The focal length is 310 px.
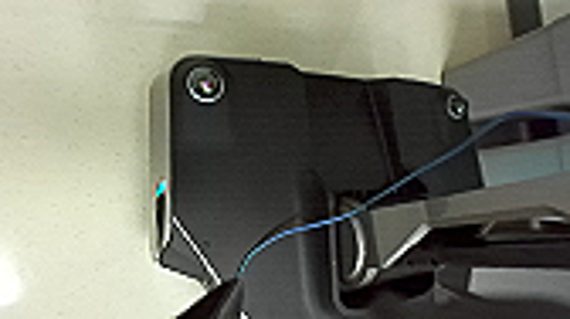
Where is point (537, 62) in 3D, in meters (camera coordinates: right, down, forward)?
(0.665, -0.255, 0.808)

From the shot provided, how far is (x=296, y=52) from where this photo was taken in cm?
87.5

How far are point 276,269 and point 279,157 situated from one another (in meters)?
0.167

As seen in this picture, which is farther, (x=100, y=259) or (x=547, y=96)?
(x=547, y=96)

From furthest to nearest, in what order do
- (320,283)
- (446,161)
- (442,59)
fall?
1. (442,59)
2. (446,161)
3. (320,283)

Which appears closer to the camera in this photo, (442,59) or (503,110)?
(503,110)

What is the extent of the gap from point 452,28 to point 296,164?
101.8 cm

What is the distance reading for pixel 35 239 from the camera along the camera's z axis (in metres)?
0.604

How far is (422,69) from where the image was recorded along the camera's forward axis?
106.3 centimetres

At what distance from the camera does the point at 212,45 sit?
772mm

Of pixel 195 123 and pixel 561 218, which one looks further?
pixel 195 123

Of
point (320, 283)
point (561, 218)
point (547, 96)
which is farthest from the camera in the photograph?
point (547, 96)

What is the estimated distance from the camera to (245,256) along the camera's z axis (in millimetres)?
435

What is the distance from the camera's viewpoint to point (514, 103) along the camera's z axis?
0.875m

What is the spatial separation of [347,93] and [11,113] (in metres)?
0.673

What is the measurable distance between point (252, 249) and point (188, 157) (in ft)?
0.527

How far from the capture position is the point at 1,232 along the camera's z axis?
0.586m

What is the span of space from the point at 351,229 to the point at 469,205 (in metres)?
0.154

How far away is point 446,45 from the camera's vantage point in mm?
1120

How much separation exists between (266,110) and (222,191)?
5.86 inches

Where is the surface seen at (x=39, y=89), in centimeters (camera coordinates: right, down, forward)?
(-50.5, -14.3, 63.2)

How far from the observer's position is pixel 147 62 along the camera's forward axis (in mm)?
708

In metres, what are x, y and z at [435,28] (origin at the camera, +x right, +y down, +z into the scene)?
(0.544, -0.471, 1.105)
